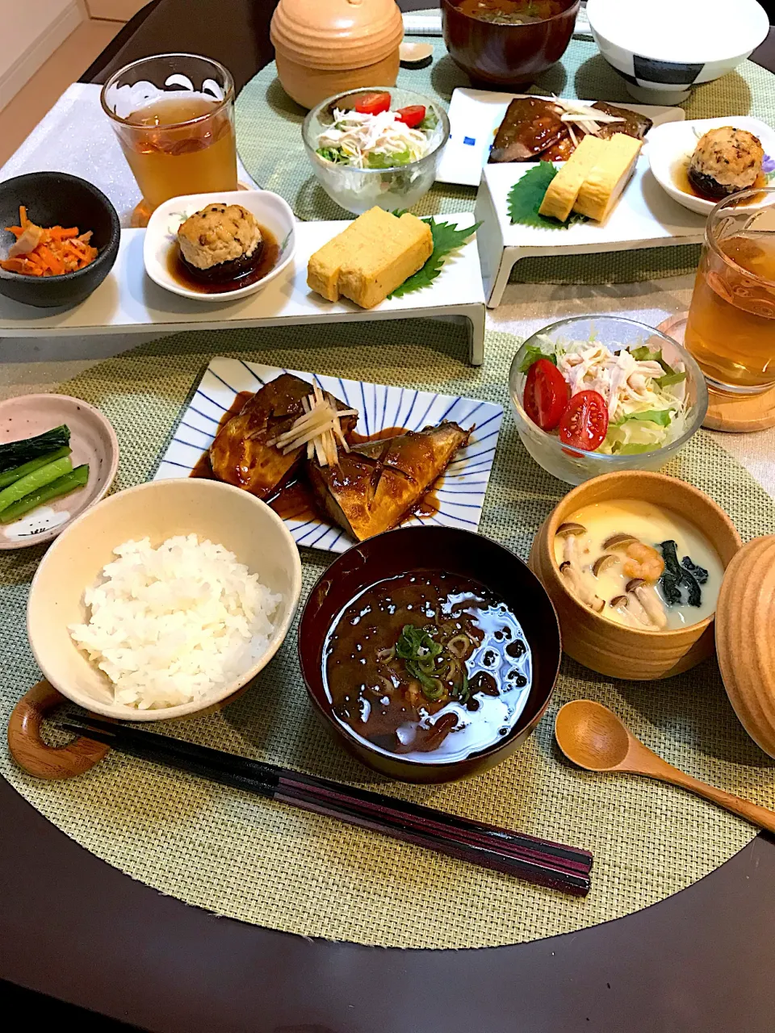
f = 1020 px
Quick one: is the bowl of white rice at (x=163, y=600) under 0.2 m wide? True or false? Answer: True
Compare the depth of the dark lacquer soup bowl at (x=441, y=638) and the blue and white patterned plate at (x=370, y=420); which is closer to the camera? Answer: The dark lacquer soup bowl
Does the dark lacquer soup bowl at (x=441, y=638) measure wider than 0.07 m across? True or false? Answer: True
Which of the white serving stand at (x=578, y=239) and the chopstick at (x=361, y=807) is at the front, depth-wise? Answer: The chopstick
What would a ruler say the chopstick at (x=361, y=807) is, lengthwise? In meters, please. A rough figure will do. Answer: 0.22 m
